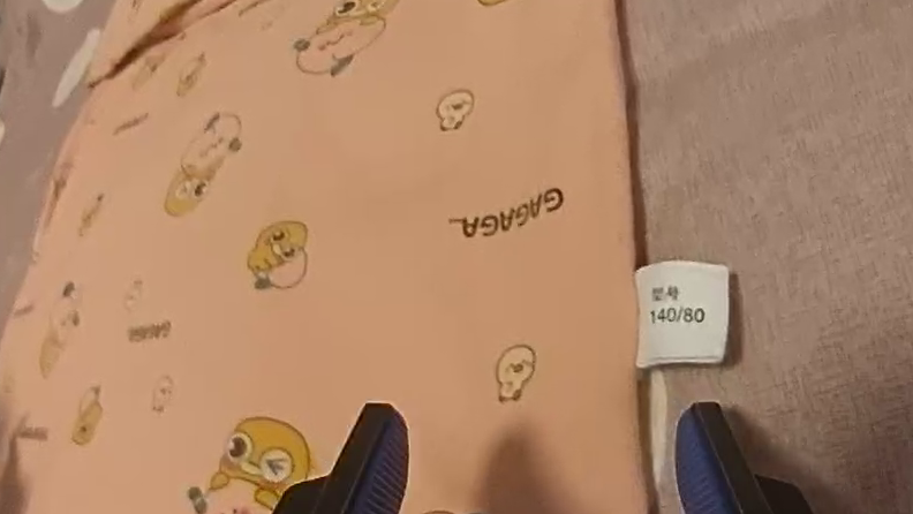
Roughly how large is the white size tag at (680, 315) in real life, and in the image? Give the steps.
True size ≈ 1.8 cm
Endpoints: (639, 316), (730, 314)
Apparent size = √((730 - 639)² + (316 - 314)²) = 91 px
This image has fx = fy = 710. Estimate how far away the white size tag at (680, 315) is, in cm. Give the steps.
Depth = focal length · true size / apparent size = 710 · 1.8 / 91 = 14.0 cm
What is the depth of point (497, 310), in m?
0.162
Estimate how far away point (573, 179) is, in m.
0.164
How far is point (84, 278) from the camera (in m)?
0.279
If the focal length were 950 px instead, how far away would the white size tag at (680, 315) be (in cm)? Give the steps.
Depth = focal length · true size / apparent size = 950 · 1.8 / 91 = 18.8 cm
